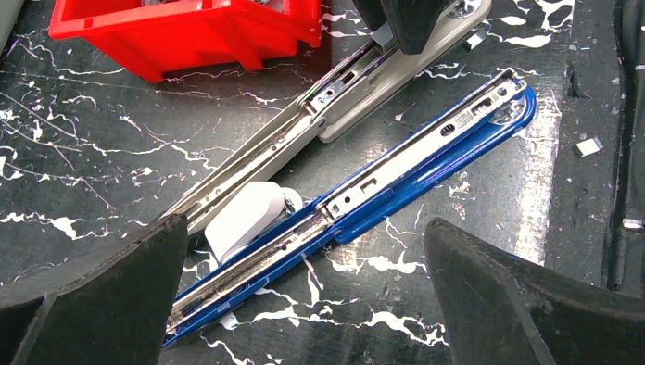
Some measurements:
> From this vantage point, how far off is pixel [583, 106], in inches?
9.9 inches
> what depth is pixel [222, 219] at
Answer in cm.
24.5 centimetres
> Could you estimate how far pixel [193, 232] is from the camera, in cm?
27.4 centimetres
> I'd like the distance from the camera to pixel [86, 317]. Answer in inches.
3.2 inches
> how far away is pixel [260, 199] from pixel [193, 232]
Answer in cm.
7.3 centimetres
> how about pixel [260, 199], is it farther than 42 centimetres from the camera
no
